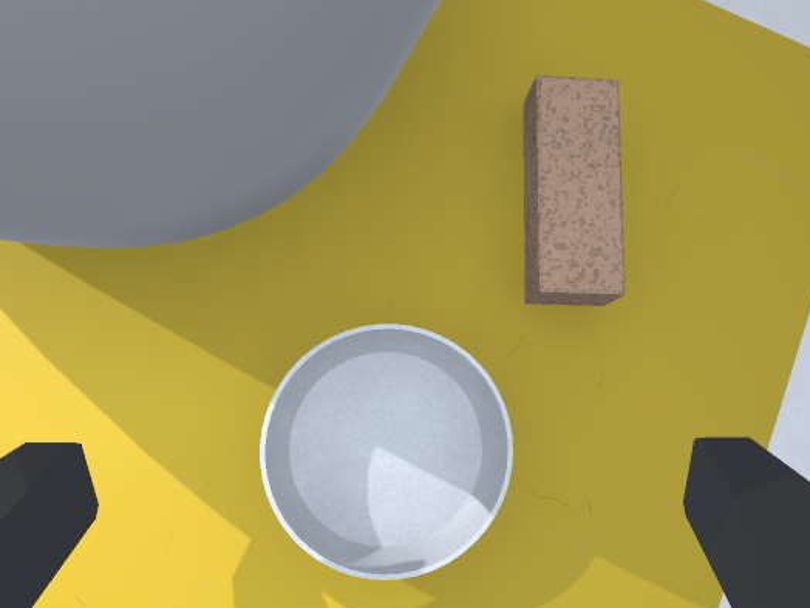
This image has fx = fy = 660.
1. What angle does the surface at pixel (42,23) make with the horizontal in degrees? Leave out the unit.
85
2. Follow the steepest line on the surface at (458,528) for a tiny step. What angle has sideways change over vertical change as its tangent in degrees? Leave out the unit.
21
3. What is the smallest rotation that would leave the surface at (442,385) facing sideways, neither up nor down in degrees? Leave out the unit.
90
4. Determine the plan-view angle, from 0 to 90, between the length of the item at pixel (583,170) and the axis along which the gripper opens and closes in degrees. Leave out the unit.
89
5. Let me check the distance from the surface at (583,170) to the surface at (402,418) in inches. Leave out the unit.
2.8
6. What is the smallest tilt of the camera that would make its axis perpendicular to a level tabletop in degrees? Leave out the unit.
12
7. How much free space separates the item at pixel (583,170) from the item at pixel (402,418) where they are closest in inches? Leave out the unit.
0.8
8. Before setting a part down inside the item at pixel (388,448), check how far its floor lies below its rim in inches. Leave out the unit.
0.5
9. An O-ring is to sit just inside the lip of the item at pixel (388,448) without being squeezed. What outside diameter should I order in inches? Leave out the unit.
2.0
